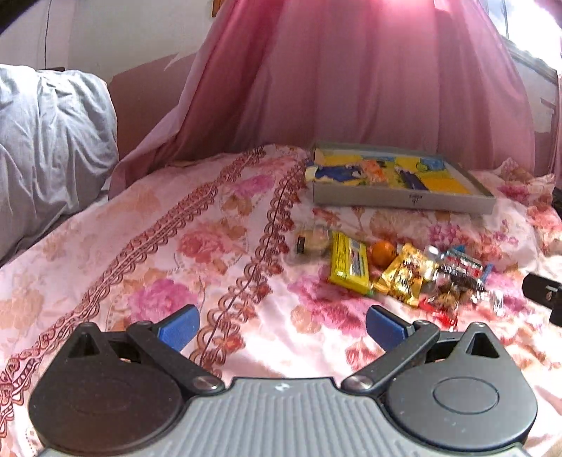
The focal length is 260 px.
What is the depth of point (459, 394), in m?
0.047
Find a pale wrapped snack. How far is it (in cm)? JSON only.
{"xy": [313, 242], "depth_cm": 35.7}
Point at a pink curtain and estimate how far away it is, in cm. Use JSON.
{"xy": [369, 77], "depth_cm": 60.8}
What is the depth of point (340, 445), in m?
0.040
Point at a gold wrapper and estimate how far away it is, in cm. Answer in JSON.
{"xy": [407, 278], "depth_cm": 30.8}
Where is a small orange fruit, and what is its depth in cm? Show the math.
Position in the image: (384, 251)
Edges: (372, 266), (388, 241)
Size in the image = sqrt((388 - 372)**2 + (266 - 241)**2) = 30 px
Physical size ~ 4.2 cm
Distance = focal length * physical size / size in the image = 260 * 4.2 / 30 = 36.4 cm
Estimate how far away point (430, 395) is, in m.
0.049
